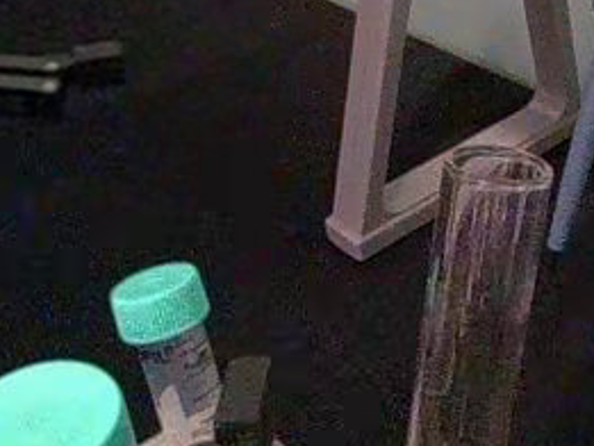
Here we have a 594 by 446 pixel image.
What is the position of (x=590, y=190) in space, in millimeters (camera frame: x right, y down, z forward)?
(144, -16, 428)

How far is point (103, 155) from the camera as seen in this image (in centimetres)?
50.7

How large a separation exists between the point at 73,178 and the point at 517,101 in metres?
0.249

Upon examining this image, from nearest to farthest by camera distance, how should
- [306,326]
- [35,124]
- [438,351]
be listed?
[438,351]
[306,326]
[35,124]

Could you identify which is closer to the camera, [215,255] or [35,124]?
[215,255]

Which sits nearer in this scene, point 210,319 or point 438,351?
point 438,351

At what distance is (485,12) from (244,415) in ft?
1.375

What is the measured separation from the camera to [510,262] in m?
0.143

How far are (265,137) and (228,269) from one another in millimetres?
111

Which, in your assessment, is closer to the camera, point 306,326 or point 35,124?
point 306,326

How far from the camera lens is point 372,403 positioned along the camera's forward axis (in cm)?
34.5

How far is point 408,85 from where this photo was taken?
1.748 feet

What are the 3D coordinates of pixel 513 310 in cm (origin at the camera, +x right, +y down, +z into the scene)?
(3.6, 1.4, 14.8)

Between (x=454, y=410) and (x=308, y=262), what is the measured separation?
257 mm

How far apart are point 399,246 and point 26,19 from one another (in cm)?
39.2

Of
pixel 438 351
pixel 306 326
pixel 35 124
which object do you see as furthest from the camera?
pixel 35 124

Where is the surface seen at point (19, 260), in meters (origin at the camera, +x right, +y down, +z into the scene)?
(-0.128, 0.016, 0.441)

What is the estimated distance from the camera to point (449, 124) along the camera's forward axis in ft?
1.624

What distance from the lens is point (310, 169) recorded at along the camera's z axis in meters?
0.473

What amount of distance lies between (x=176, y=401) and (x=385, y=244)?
0.667 feet

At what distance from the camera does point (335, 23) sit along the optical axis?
0.612 meters

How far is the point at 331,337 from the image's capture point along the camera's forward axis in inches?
14.74

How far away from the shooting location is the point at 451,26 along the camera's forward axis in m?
0.553
